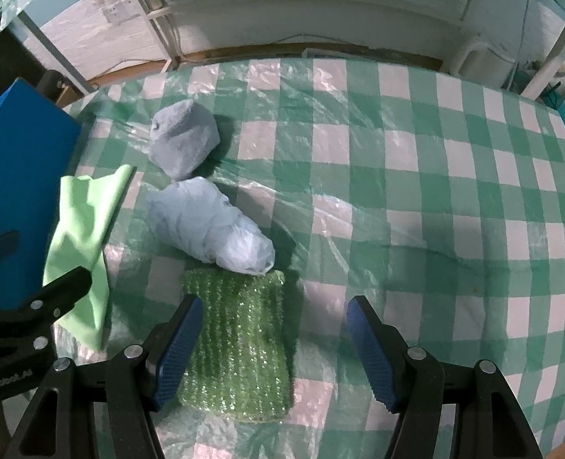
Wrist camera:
What's the depth of the surface at [208, 354] in this frame? Answer in a sentence.
Seen from the camera, the surface at [208, 354] lies at a depth of 15.6cm.
Work out how far the checked table located at [414, 179] is from the camera's viewpoint. Answer in a sentence.
The checked table located at [414, 179] lies at roughly 18.8cm from the camera.
Work out whether the surface at [198, 181] or the surface at [265, 230] is the more distant one. Answer in a sentence.
Of the surface at [198, 181] and the surface at [265, 230], the one with the larger depth is the surface at [265, 230].
what depth is the surface at [309, 327] at
Answer in a sentence.
In this image, the depth of the surface at [309, 327] is roughly 17.0cm.
I'm wondering how far the checked table located at [414, 179] is from the surface at [206, 427]. Answer in a sentence.
The distance separating the surface at [206, 427] and the checked table located at [414, 179] is roughly 24.5cm.
